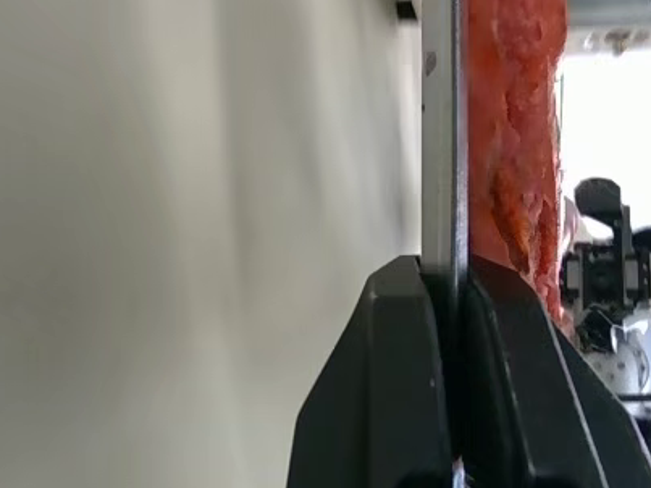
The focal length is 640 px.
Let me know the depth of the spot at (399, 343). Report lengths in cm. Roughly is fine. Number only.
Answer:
7
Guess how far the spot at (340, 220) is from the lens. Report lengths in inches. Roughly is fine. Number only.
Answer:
10
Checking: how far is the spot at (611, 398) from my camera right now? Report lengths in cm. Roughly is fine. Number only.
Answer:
6
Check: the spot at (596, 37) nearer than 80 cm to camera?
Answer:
yes
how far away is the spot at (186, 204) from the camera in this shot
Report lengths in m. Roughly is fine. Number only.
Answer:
0.15
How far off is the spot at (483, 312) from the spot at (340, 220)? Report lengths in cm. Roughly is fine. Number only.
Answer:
18
